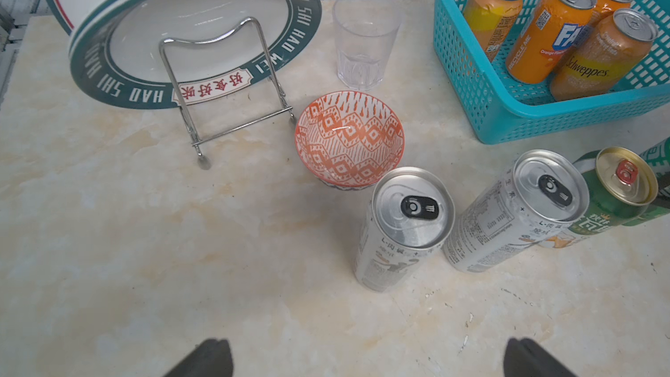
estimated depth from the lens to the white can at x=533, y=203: 200mm
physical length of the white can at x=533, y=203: 138mm
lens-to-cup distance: 331mm
